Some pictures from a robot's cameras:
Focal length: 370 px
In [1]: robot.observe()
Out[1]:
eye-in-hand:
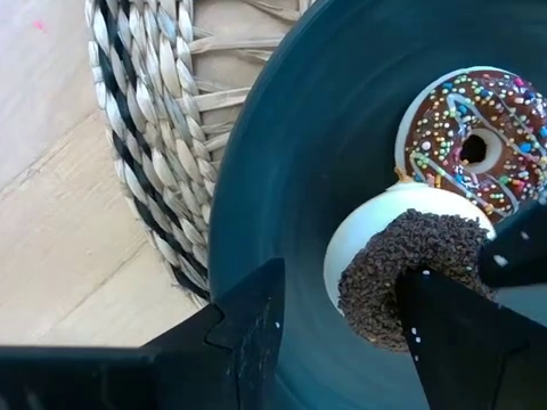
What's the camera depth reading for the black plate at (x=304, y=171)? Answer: About 11.6 centimeters.
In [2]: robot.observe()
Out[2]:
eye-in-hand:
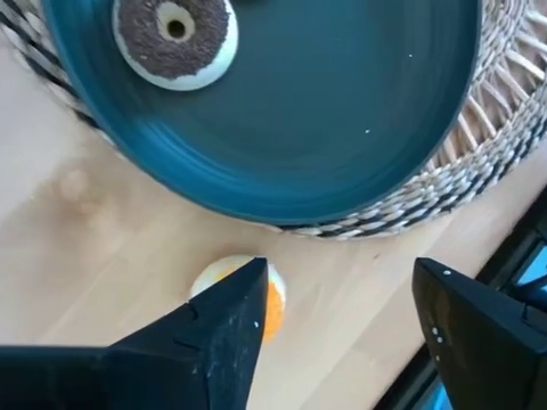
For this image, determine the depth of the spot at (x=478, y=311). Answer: About 6.6 centimeters.
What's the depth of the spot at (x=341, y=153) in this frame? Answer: About 19.1 centimeters.
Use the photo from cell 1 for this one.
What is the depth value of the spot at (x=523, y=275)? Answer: About 7.3 centimeters.
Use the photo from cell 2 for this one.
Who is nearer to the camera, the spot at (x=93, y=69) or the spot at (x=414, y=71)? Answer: The spot at (x=93, y=69).
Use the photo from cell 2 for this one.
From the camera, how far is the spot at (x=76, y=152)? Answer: About 17.4 centimeters.
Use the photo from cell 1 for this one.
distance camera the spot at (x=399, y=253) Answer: About 8.6 centimeters.
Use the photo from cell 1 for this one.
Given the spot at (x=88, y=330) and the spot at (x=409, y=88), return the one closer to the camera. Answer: The spot at (x=409, y=88).
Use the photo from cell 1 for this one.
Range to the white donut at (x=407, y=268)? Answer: About 8.8 centimeters.
